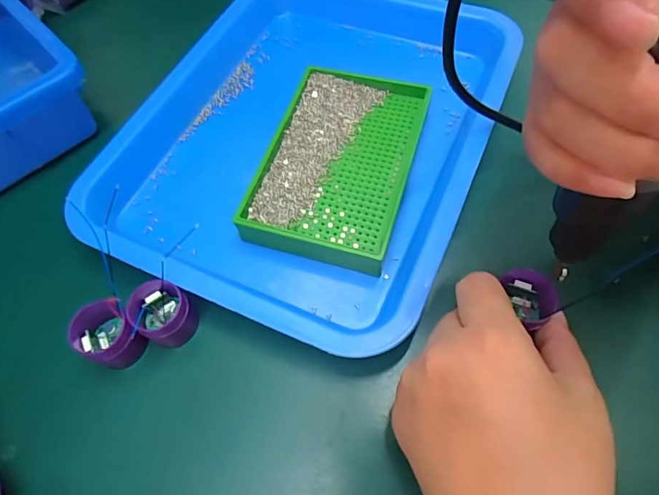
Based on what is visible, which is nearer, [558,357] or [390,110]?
[558,357]

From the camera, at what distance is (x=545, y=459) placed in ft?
0.50

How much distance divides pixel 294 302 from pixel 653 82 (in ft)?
0.62

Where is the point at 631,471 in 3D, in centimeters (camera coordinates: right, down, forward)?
(13.8, 10.3, 20.9)

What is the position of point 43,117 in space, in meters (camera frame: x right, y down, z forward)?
(-0.187, -0.085, 0.287)

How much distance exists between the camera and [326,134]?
11.56 inches

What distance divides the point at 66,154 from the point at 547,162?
315 mm

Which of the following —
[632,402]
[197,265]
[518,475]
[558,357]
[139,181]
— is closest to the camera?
[518,475]

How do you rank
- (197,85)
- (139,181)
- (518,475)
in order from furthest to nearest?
(197,85) > (139,181) > (518,475)

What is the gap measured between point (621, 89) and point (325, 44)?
289mm

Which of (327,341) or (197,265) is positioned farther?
(197,265)

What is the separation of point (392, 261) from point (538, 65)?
147 millimetres

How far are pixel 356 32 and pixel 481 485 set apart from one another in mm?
339

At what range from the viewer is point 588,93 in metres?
0.13

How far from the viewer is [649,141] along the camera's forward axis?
0.424 feet

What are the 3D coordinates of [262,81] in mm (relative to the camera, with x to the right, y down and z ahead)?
(-53, -131, 350)

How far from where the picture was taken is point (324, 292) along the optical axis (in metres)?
0.26

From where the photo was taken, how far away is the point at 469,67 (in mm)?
345

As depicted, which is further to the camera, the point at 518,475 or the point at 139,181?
the point at 139,181

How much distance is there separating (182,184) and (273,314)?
129mm

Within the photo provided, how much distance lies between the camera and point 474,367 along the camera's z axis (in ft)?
0.55

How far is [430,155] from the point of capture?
1.017ft

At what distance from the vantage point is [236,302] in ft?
0.76
